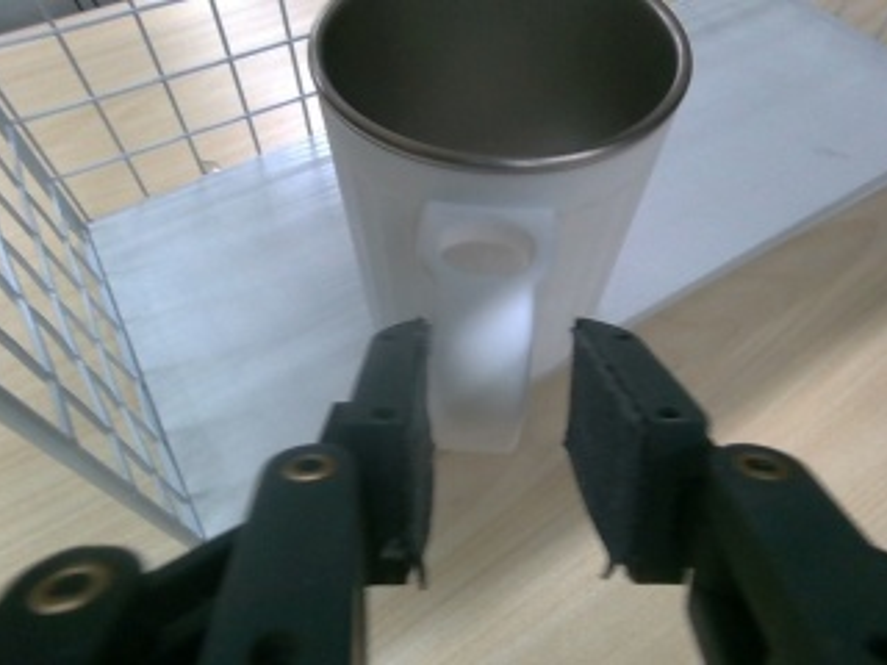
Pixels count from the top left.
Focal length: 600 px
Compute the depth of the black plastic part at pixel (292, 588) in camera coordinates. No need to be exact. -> It's 7 centimetres away.
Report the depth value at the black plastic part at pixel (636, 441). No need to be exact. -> It's about 9 centimetres away.
